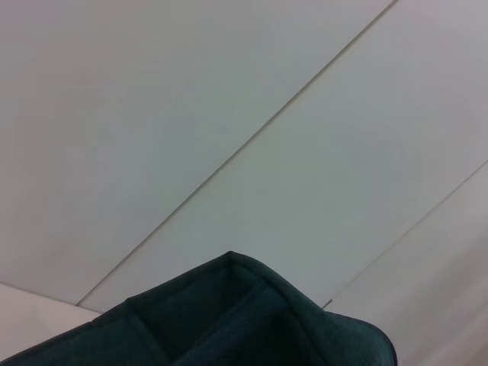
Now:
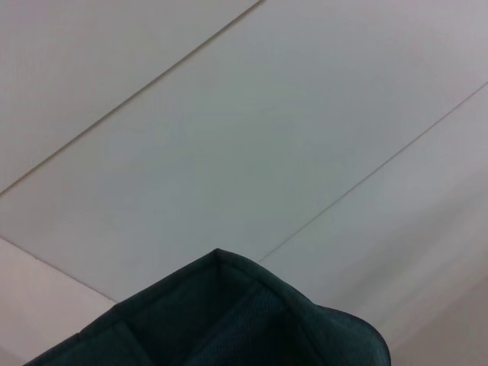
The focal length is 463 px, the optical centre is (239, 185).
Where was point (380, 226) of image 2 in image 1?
[467, 235]
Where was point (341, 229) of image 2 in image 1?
[426, 246]
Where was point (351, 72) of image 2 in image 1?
[421, 109]
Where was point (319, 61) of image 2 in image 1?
[385, 108]
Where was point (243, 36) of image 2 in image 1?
[305, 107]
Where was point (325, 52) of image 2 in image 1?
[391, 98]
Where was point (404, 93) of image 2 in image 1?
[482, 112]
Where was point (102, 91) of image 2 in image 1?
[177, 184]
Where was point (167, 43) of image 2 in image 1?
[232, 132]
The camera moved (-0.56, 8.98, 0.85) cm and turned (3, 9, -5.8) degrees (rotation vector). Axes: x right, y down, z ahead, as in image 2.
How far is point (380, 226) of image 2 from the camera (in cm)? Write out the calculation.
In image 1: (467, 235)
Lens distortion: small
Without the rotation = (467, 235) rotated by (-3, -9, 5.8) degrees = (377, 274)
Shift in y = 274 - 226 = 48 px
Pixels from centre = 274 - 185 = 89 px
Depth = (focal length × move down - pixels from centre × move ahead) / shift = (463 × 8.98 - 89 × 0.85) / 48 = (4157.74 - 75.65) / 48 = 4082.09 / 48 = 85.0 cm
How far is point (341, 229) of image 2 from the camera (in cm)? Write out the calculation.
In image 1: (426, 246)
Lens distortion: small
Without the rotation = (426, 246) rotated by (-3, -9, 5.8) degrees = (339, 282)
Shift in y = 282 - 229 = 53 px
Pixels from centre = 282 - 185 = 97 px
Depth = (focal length × move down - pixels from centre × move ahead) / shift = (463 × 8.98 - 97 × 0.85) / 53 = (4157.74 - 82.45) / 53 = 4075.29 / 53 = 76.9 cm
